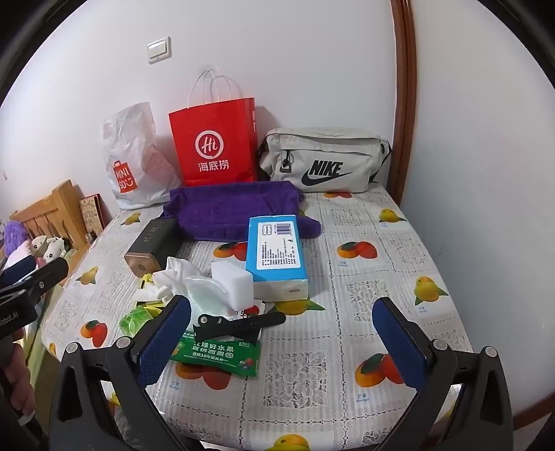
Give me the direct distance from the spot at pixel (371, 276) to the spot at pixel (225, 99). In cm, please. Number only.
63.9

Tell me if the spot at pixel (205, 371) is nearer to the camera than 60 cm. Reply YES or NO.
YES.

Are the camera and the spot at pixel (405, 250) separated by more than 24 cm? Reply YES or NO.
YES.

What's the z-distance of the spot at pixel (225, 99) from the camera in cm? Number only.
55.8

